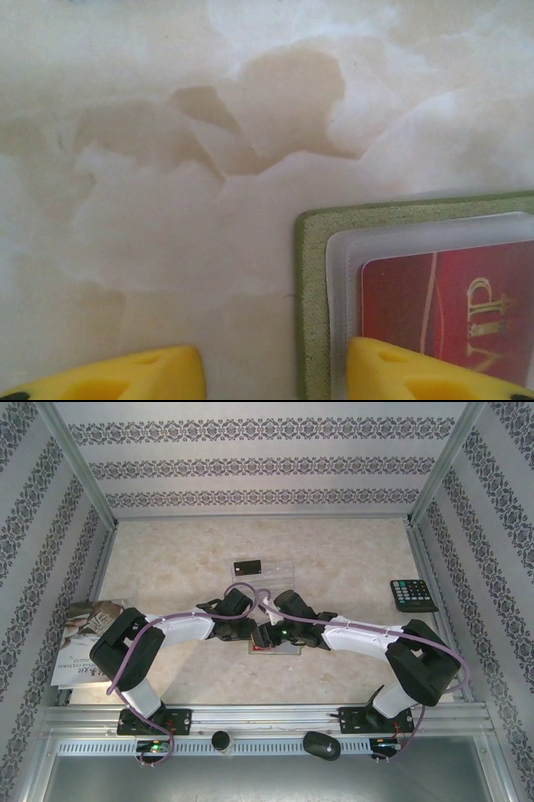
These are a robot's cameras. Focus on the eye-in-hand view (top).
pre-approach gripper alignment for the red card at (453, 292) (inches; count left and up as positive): [-2.1, +0.2]
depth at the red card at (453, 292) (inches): 4.2
